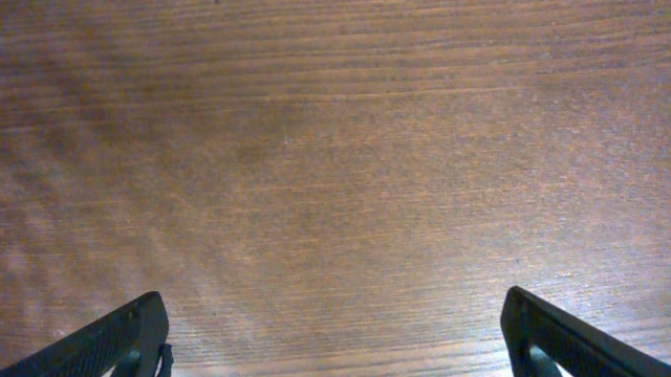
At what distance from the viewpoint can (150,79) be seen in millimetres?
188

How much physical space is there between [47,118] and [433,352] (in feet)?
0.834

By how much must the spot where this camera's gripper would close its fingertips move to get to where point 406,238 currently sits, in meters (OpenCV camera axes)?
(0.039, -0.007, 0.091)

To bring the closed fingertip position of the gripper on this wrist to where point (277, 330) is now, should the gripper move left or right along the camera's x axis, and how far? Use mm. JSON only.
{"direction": "left", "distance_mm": 33}

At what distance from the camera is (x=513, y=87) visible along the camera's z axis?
0.591ft

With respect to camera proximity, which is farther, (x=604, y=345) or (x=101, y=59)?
(x=101, y=59)

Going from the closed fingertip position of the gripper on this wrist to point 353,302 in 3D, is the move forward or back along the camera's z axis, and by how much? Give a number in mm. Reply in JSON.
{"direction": "forward", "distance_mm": 94}

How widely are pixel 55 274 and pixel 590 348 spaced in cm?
25.0

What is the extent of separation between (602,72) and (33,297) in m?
0.341

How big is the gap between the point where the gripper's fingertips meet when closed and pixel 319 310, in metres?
0.101

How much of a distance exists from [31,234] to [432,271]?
0.752 ft

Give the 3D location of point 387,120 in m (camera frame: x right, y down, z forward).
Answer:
(0.027, -0.037, 0.184)

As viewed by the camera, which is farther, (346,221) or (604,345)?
(346,221)

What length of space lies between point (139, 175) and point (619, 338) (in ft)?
0.916

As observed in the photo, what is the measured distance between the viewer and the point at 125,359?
0.081 meters

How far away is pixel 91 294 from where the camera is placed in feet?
0.638

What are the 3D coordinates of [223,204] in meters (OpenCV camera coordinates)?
(-0.063, 0.009, 0.189)

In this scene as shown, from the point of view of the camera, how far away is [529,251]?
18.3 centimetres

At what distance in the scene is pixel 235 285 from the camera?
191 mm

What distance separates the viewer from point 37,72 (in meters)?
0.190

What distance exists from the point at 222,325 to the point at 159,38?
0.539ft

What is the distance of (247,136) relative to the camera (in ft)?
0.614

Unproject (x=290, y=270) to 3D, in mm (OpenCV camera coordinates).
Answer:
(-26, 46, 189)

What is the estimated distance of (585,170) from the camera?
0.591 feet
